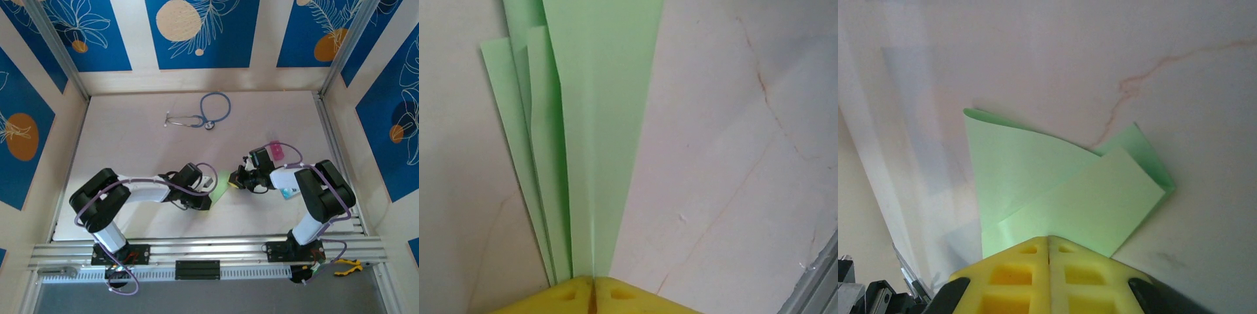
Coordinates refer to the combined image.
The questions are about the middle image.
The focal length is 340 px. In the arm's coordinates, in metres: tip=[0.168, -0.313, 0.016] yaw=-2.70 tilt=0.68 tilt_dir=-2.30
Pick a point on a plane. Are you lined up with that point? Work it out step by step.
Plane: at (595, 115)
Where the gripper would land, going straight down: (588, 291)
Error right in the image ≈ 0.002 m
Error up in the image ≈ 0.049 m
Image right, in the arm's axes = (cos(yaw), sin(yaw)) = (cos(-2.70), sin(-2.70)) = (-0.904, -0.427)
Image up, in the arm's axes = (-sin(yaw), cos(yaw)) = (0.427, -0.904)
Move = error right × image right + error up × image up = 0.002 × (-0.904, -0.427) + 0.049 × (0.427, -0.904) = (0.019, -0.045) m
Target = tip + move = (0.168, -0.313) + (0.019, -0.045) = (0.187, -0.358) m
Length of the move = √(0.019² + (-0.045)²) = 0.049 m
Lined up (within 0.02 m)? 0.049 ≥ 0.02, so no
